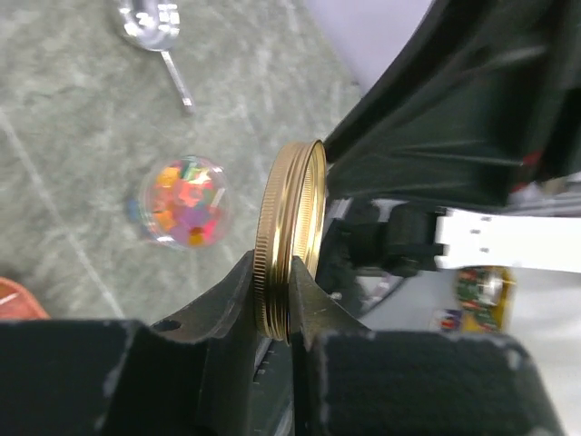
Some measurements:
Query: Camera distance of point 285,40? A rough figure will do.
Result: Roughly 49 cm.
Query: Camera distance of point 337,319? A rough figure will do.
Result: Roughly 8 cm.
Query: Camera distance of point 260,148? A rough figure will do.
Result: Roughly 44 cm.
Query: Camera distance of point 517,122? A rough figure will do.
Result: Roughly 13 cm.
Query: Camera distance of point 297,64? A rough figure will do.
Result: Roughly 50 cm.
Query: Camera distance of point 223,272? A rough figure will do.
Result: Roughly 39 cm.
